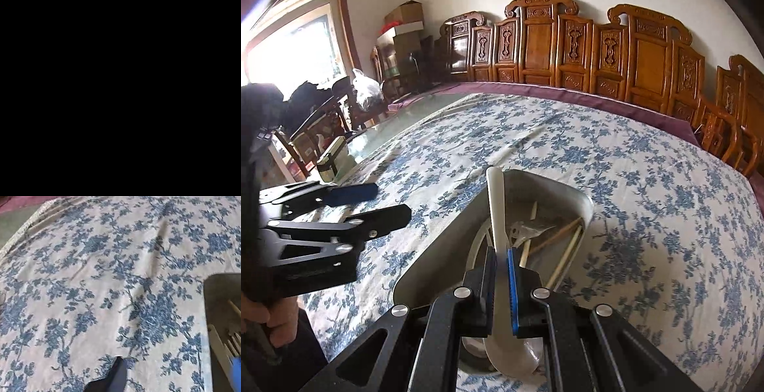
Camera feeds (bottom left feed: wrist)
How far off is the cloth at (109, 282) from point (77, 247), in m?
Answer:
0.136 m
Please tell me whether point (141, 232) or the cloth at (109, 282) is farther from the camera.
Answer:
Point (141, 232)
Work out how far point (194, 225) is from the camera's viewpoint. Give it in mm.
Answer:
416 mm
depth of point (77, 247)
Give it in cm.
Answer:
42.5 cm
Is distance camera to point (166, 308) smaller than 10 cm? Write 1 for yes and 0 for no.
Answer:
0
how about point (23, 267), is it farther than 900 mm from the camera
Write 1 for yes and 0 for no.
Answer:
0
